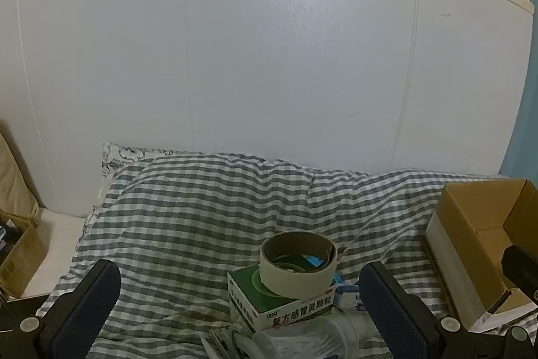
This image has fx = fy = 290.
[request] Is the horizontal gap from the cardboard box @ <479, 218> to the right edge bigger than half the image width?
[reply] no
[request] Which side of the image centre is crowded by the cardboard box @ <479, 218>, left or right?
[reply] right
